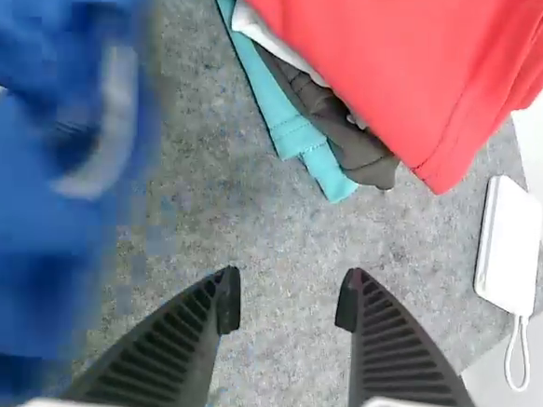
What distance separates the surface at (515, 274) from the camera? Measure in cm.
33.6 cm
What's the straight distance from the surface at (113, 122) over to the surface at (235, 128)? Measure in cm.
6.1 cm
What's the distance from my viewpoint to the surface at (302, 22)? Measure in cm.
17.5 cm
Check whether the surface at (104, 206) lies at a greater depth than the surface at (341, 102). Return a boolean.
false
the surface at (113, 122) further from lens than the surface at (235, 128)
Return a boolean.
false
If you measured straight from the surface at (237, 264) to the surface at (515, 274) with a ruler, what would you get? Measure in cm.
24.7 cm
Tell me the distance from the camera to the surface at (237, 264). Measure in cm.
21.2 cm
